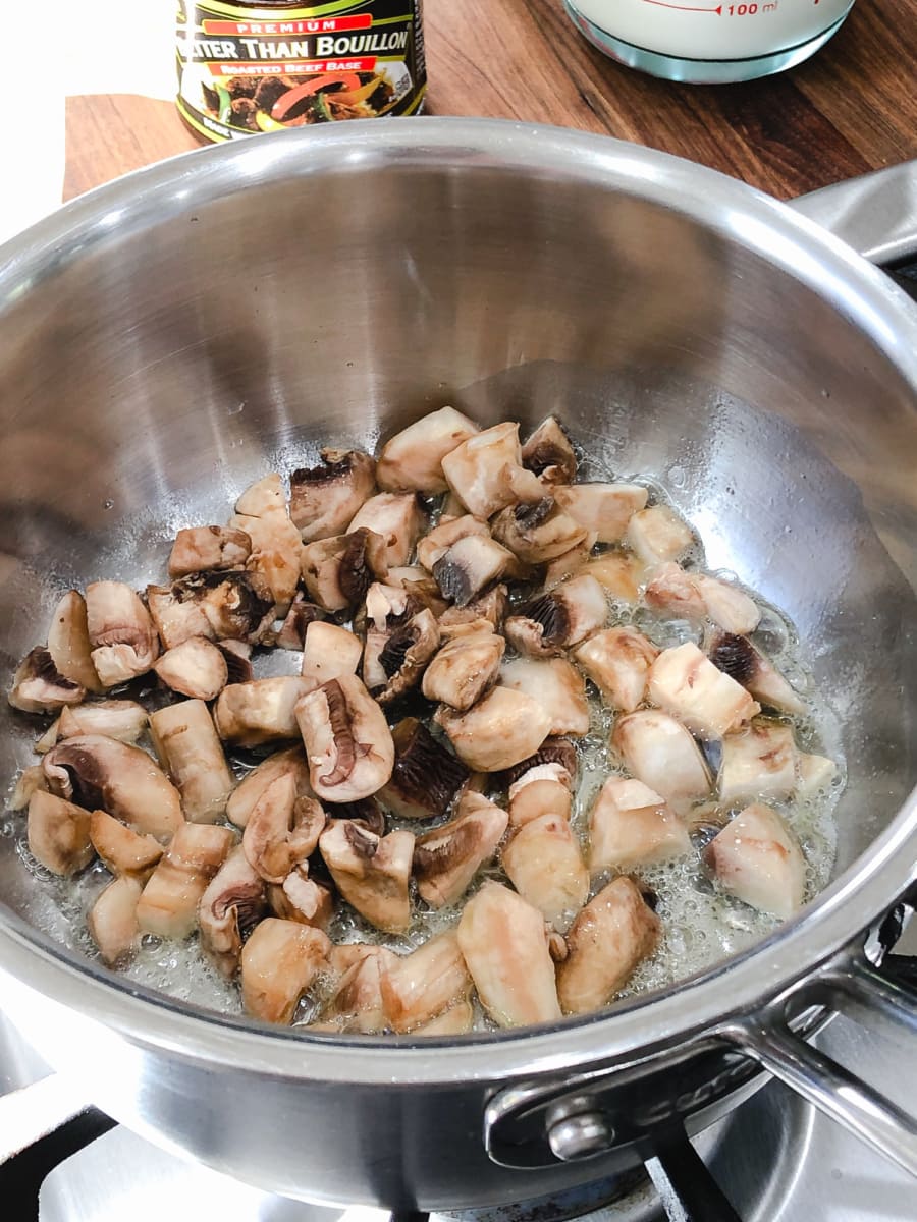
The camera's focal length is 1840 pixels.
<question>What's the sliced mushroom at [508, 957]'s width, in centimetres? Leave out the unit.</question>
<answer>1.8</answer>
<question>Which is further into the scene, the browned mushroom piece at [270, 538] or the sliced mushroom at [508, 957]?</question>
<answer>browned mushroom piece</answer>
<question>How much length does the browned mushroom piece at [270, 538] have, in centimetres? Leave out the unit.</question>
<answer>3.6</answer>
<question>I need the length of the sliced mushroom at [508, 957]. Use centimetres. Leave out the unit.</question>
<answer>3.1</answer>
